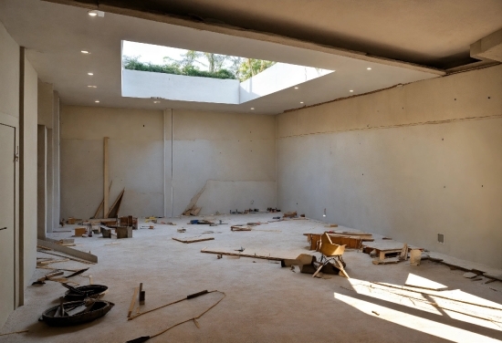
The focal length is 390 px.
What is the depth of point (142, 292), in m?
4.977
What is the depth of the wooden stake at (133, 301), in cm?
485.9
